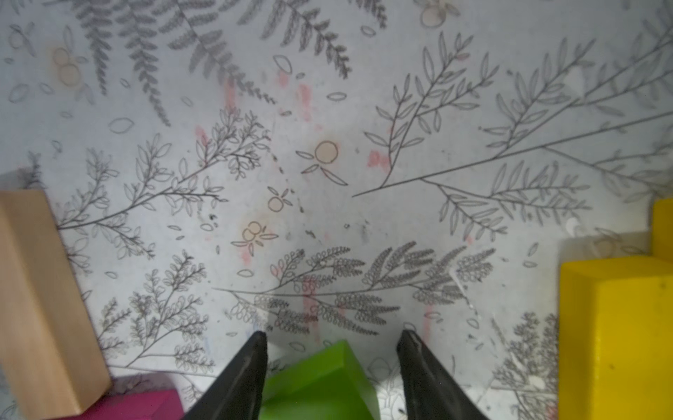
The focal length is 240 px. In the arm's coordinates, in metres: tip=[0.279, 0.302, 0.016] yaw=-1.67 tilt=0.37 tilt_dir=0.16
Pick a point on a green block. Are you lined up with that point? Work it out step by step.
Green block: pixel (321, 381)
Going straight down, the gripper lands at: (334, 344)
Gap right in the image ≈ -0.004 m
Gap up in the image ≈ -0.008 m
Image right, in the arm's axes = (cos(yaw), sin(yaw)) = (cos(-1.67), sin(-1.67)) = (-0.099, -0.995)
Image up, in the arm's axes = (-sin(yaw), cos(yaw)) = (0.995, -0.099)
Move = gap right * image right + gap up * image up = -0.004 * (-0.099, -0.995) + (-0.008) * (0.995, -0.099) = (-0.008, 0.005) m
Target = tip + move = (0.279, 0.302) + (-0.008, 0.005) = (0.271, 0.307) m
Length of the move = sqrt((-0.008)^2 + 0.005^2) = 0.009 m
Lined up (within 0.02 m)? 0.009 < 0.02, so yes
